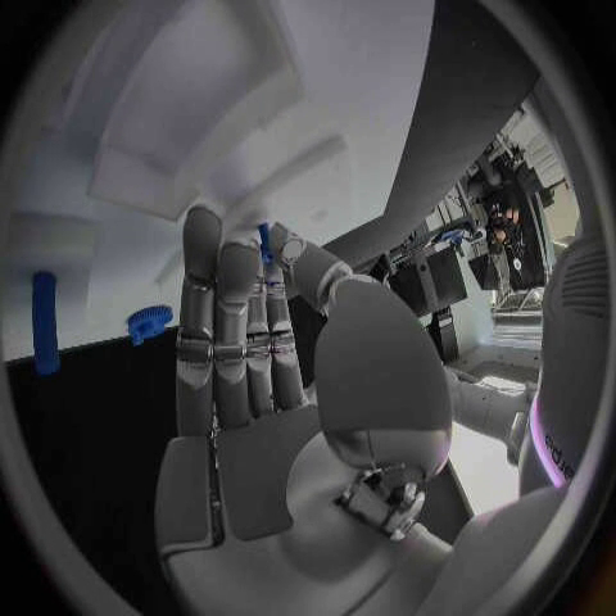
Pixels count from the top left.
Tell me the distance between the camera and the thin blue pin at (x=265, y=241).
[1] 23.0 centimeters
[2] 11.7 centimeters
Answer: 2
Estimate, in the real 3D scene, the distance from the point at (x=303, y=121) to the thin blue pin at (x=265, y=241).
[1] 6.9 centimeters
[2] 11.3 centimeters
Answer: 1
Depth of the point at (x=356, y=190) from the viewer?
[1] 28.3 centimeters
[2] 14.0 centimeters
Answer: 2
